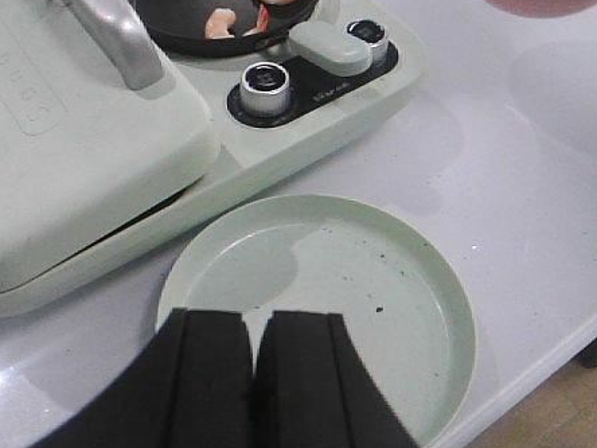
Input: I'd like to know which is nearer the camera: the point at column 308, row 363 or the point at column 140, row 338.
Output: the point at column 308, row 363
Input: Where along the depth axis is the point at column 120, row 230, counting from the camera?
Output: around 36.9 cm
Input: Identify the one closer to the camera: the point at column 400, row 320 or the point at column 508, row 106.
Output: the point at column 400, row 320
